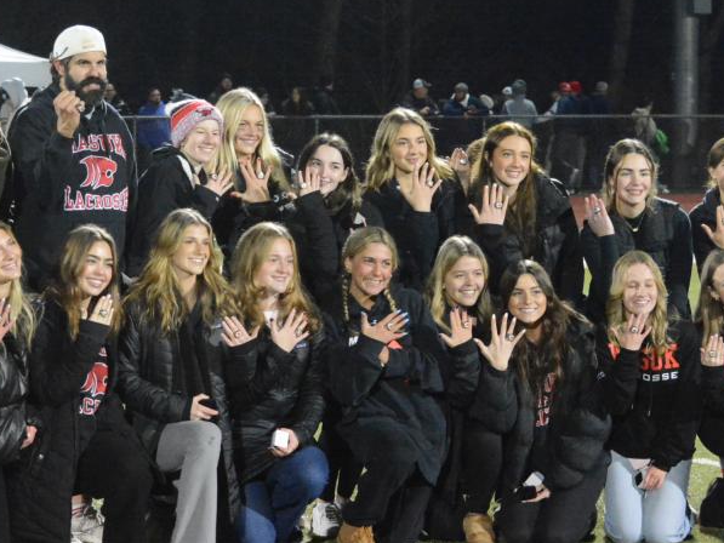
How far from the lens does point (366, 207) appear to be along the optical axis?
833cm

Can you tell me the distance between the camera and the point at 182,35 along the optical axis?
144 ft

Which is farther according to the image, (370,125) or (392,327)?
(370,125)

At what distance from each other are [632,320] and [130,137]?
2.30 m

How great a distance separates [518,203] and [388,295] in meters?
0.85

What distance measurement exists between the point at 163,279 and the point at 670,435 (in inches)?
79.4

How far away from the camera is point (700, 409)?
7686 millimetres

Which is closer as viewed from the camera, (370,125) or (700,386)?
(700,386)

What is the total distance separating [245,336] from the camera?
733 centimetres

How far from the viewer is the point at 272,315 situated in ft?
24.4

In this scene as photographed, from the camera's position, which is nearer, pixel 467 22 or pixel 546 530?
pixel 546 530

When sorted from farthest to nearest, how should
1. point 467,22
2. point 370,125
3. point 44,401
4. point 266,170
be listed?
point 467,22 → point 370,125 → point 266,170 → point 44,401

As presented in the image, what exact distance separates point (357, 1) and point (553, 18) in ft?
14.3

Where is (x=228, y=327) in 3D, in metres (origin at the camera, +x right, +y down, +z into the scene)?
(-0.49, 0.21, 7.32)

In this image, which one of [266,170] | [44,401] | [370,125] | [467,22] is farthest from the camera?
[467,22]

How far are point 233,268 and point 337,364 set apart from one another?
530 millimetres

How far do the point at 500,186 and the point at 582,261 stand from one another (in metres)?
0.49

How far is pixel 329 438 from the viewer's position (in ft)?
25.6

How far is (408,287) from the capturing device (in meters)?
8.02

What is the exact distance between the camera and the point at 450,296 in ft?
25.2

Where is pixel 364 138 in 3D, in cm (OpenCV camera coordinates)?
(3, -179, 2704)

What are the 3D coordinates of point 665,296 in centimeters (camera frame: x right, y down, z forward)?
(115, 10, 764)

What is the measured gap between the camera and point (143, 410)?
7.29m
